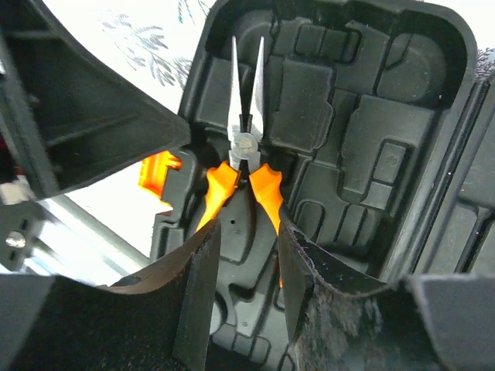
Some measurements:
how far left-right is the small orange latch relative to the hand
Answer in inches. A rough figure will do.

3 inches left

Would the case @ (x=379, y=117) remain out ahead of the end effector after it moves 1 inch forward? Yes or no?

yes

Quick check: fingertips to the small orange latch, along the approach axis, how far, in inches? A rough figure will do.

approx. 3 inches

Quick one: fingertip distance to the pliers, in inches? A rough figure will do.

approx. 2 inches

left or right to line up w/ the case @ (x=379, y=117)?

right

